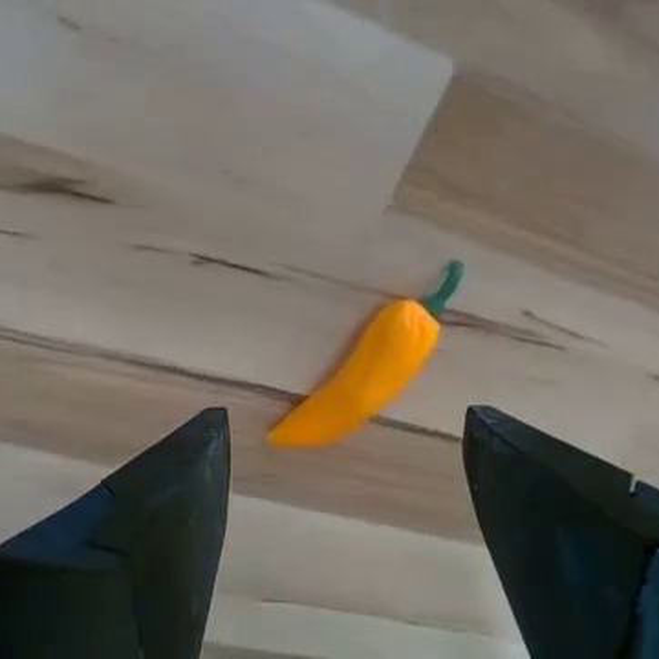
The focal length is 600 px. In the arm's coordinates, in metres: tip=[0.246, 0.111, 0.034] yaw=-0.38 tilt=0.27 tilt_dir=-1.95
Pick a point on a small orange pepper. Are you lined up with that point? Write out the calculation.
Small orange pepper: pixel (367, 374)
Where the gripper would land: (346, 309)
Error right in the image: about 0.004 m
Error up in the image: about -0.013 m
Image right, in the arm's axes = (cos(yaw), sin(yaw)) = (cos(-0.38), sin(-0.38)) = (0.929, -0.371)
Image up, in the arm's axes = (-sin(yaw), cos(yaw)) = (0.371, 0.929)
Move = error right * image right + error up * image up = 0.004 * (0.929, -0.371) + (-0.013) * (0.371, 0.929) = (-0.001, -0.014) m
Target = tip + move = (0.246, 0.111) + (-0.001, -0.014) = (0.245, 0.097) m
Length of the move = sqrt((-0.001)^2 + (-0.014)^2) = 0.014 m
Lined up (within 0.02 m)? 0.014 < 0.02, so yes
